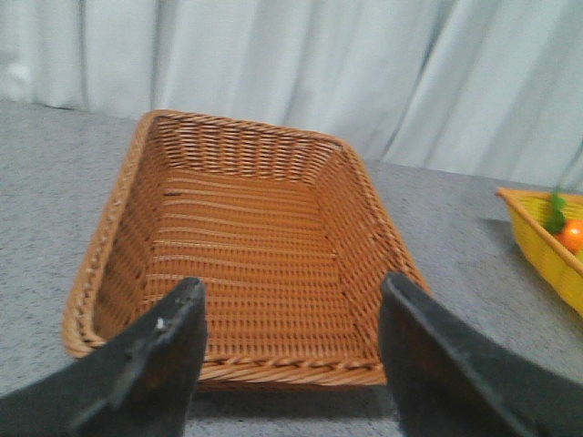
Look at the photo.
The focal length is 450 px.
Question: Find the depth of the spot at pixel column 249, row 40. Round it.
Answer: I'd estimate 56 cm.

Question: Looking at this photo, what's the depth of the spot at pixel column 444, row 374? Round it.
Answer: Depth: 8 cm.

Question: distance camera the spot at pixel column 156, row 170
Round it.
Answer: It's 46 cm away.

Question: Let me check the distance from the spot at pixel column 444, row 374 to the spot at pixel column 146, row 165. Round it.
Answer: Looks like 39 cm.

Question: Depth-wise, how much farther is the spot at pixel column 512, row 173 than the spot at pixel column 163, row 20? Round it.
Answer: Around 23 cm deeper.

Question: Where along the depth axis is the spot at pixel column 457, row 227, counting from the camera? Round it.
Answer: It's 59 cm away.

Question: What's the range from the camera to the spot at pixel column 146, row 165? Round it.
Answer: 42 cm from the camera.

